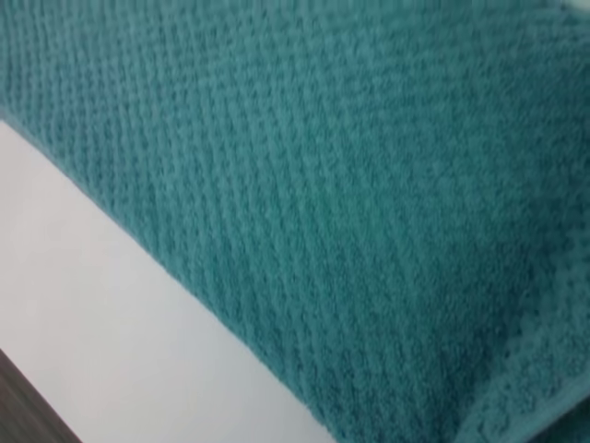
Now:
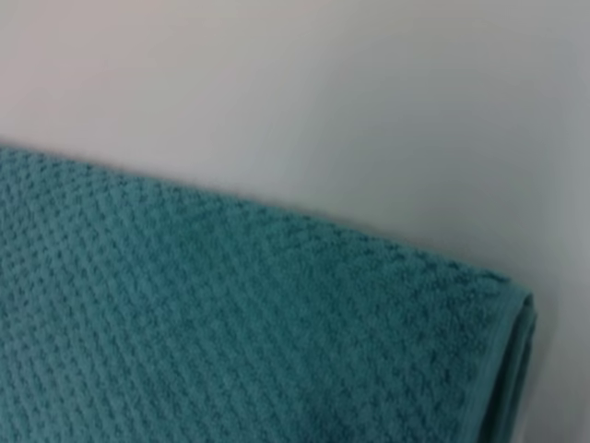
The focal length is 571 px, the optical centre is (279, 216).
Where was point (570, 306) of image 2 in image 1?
out of view
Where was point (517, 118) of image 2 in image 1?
out of view
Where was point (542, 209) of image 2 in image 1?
out of view
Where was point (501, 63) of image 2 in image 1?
out of view
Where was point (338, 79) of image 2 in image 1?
out of view
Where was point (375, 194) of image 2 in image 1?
out of view
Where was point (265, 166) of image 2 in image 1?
out of view
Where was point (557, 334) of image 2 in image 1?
out of view
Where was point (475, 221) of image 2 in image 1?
out of view
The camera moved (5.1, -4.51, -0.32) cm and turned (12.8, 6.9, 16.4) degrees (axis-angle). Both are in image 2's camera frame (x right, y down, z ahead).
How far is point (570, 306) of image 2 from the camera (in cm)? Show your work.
In image 1: out of view, so can't triangulate
Depth by eye ≈ 20.2 cm
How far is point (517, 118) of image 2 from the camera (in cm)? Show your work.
In image 1: out of view, so can't triangulate
Depth by eye ≈ 22.0 cm
